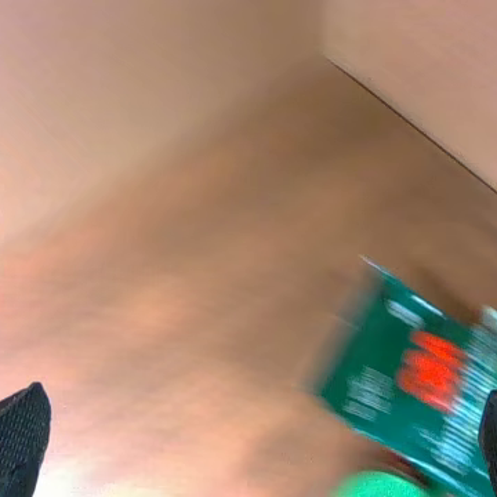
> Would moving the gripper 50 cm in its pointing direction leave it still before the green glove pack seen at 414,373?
no
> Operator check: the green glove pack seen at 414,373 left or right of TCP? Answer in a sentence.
For alignment with the green glove pack seen at 414,373, the direction of travel is right.
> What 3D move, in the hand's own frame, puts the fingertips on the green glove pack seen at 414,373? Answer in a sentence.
The hand-frame displacement from the fingertips to the green glove pack seen at 414,373 is 12.0 cm to the right, 17.3 cm down and 21.7 cm forward.
